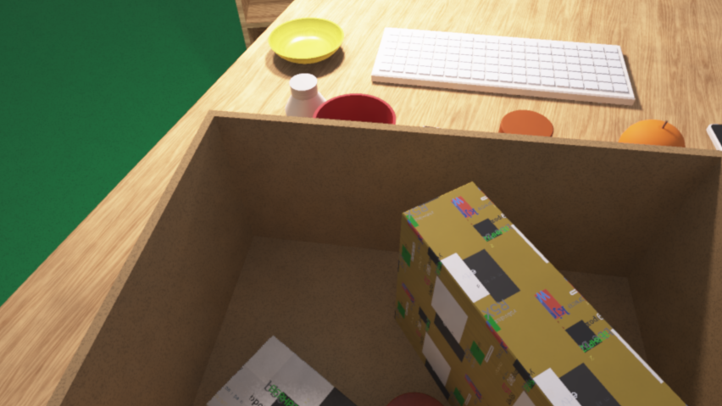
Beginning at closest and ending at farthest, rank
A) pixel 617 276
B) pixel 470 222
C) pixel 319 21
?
1. pixel 470 222
2. pixel 617 276
3. pixel 319 21

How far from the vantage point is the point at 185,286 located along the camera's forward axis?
0.367 m

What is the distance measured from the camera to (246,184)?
0.450 meters

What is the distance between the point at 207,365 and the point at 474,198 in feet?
0.917

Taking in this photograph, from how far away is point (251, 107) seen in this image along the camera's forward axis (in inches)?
26.13

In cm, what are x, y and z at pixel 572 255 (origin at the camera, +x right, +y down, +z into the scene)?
(20.4, 5.1, 45.9)

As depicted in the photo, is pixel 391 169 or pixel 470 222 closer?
pixel 470 222

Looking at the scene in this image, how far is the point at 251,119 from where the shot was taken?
1.264ft

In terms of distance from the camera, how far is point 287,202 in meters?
0.461

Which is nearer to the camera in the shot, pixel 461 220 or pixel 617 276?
pixel 461 220

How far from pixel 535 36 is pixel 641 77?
0.170 m

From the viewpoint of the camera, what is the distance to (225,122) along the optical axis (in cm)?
39.2

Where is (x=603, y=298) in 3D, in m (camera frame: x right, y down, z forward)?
(0.234, 0.092, 0.458)

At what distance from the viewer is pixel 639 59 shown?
2.346 feet

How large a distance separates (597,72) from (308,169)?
0.478 meters

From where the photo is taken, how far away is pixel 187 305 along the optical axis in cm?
37.4

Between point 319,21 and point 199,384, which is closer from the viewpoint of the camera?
point 199,384

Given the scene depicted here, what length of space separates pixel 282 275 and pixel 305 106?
0.183 meters

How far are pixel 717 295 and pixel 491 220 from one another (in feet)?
0.561

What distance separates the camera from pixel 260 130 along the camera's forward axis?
0.392 m

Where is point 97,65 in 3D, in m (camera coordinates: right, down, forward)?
(-1.313, -0.685, 2.352)

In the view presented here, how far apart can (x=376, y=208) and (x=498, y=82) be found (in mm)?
329

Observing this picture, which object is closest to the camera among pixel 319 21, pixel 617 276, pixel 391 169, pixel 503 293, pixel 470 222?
pixel 503 293
